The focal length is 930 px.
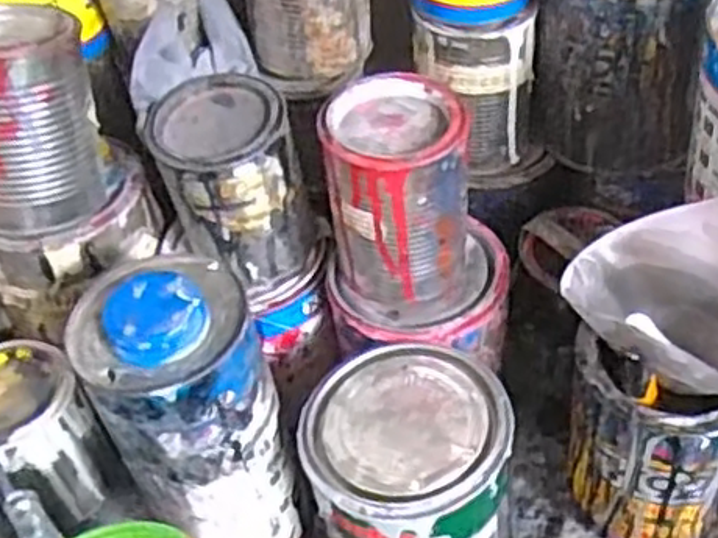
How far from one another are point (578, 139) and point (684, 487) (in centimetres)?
22.0

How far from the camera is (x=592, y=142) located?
564 millimetres

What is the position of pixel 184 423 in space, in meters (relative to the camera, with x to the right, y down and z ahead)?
(-0.079, 0.071, 0.434)

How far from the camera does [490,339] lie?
529 mm

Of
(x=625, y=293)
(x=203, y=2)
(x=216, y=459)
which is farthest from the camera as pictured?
(x=203, y=2)

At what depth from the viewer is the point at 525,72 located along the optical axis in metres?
0.56

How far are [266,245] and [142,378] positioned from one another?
130 millimetres

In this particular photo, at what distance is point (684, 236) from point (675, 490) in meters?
0.14

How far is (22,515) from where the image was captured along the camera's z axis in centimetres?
38.9

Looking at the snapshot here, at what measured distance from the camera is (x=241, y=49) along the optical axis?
582mm

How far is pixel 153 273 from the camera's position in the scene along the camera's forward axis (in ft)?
1.48

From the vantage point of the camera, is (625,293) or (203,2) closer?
(625,293)

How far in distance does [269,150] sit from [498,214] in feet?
0.61

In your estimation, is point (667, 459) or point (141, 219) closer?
point (667, 459)

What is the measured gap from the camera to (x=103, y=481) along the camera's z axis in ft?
1.97

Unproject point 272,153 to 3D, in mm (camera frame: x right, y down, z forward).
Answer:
(-44, -61, 491)

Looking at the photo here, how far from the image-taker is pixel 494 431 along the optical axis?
1.495 feet

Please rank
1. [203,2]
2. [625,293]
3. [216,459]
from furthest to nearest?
[203,2] → [625,293] → [216,459]

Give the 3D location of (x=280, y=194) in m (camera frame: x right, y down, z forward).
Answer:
(-0.042, -0.041, 0.512)

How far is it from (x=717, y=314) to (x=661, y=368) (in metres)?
0.08

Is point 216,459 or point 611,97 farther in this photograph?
point 611,97

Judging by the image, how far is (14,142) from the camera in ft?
1.58

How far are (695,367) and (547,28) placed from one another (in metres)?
0.22
